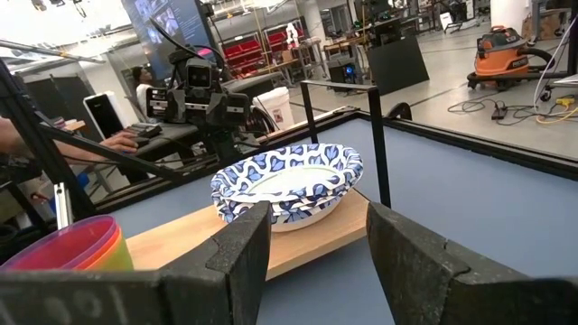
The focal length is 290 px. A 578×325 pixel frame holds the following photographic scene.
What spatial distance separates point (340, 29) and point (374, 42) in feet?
2.03

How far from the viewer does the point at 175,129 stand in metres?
1.16

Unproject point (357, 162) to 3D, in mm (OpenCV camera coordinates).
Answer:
(78, -1, 349)

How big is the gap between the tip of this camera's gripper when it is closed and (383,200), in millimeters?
218

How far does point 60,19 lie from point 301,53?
3.27 metres

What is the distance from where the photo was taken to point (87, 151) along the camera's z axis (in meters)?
0.69

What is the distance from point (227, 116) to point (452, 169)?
41.8cm

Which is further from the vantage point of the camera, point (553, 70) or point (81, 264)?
point (553, 70)

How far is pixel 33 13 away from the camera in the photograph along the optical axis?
11.796 ft

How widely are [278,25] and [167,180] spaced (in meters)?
4.41

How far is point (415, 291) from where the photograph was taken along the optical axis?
0.07 meters

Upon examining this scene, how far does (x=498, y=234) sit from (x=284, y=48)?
4.82 m

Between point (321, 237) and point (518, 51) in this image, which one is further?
point (518, 51)

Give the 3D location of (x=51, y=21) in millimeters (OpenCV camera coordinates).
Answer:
(-3086, -1829, 3693)

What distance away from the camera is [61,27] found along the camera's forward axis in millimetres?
3750

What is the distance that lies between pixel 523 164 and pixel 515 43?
12.954 feet

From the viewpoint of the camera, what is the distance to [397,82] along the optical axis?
423.4cm

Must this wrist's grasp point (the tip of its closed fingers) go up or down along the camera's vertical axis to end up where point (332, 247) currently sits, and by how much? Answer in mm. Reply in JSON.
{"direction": "down", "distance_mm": 69}

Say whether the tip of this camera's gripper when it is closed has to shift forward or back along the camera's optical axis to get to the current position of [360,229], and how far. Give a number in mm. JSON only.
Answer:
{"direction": "forward", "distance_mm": 199}

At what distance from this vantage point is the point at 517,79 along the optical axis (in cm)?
340.8

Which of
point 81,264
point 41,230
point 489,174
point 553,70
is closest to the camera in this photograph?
point 81,264

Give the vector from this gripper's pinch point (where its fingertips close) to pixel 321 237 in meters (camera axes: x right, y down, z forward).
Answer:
(0.021, 0.060, 0.200)

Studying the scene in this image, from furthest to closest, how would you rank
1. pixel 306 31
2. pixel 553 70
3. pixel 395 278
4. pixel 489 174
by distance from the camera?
pixel 306 31 → pixel 553 70 → pixel 489 174 → pixel 395 278

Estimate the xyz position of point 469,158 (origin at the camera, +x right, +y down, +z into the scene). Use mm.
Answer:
(274, -9, 447)

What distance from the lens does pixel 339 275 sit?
0.29 meters

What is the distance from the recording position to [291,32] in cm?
454.9
